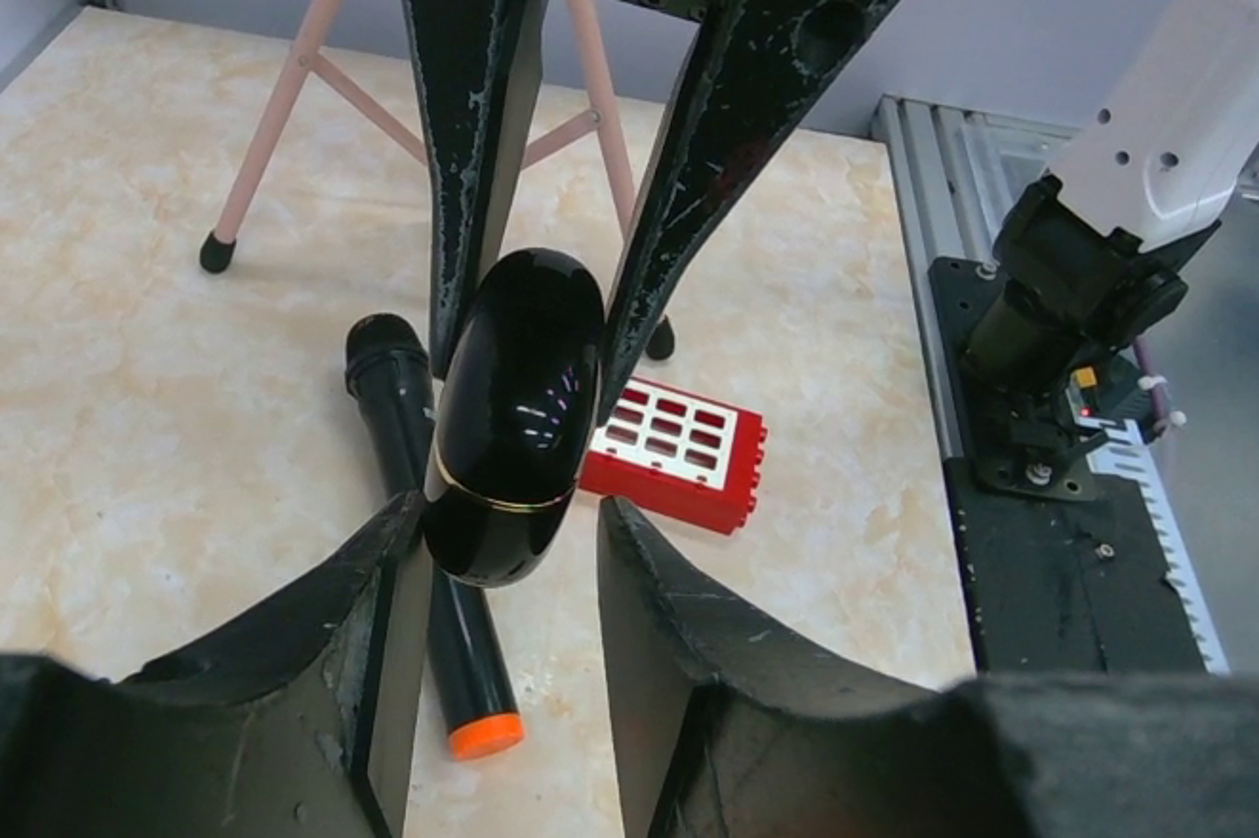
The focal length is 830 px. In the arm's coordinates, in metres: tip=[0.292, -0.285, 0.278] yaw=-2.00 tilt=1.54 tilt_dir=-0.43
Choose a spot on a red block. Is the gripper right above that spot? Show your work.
Red block: pixel (677, 450)
Going straight down, the gripper lands at: (491, 834)
Offset right in the image ≈ 0.096 m
Offset up in the image ≈ 0.181 m
Image right, in the arm's axes = (cos(yaw), sin(yaw)) = (cos(-2.00), sin(-2.00)) = (-0.416, -0.909)
Image up, in the arm's axes = (-sin(yaw), cos(yaw)) = (0.909, -0.416)
Move = offset right * image right + offset up * image up = 0.096 * (-0.416, -0.909) + 0.181 * (0.909, -0.416) = (0.125, -0.163) m
Goal = tip + move = (0.292, -0.285) + (0.125, -0.163) = (0.417, -0.448) m
Length of the move = sqrt(0.125^2 + (-0.163)^2) = 0.205 m
Lined up (within 0.02 m)? 0.205 >= 0.02, so no
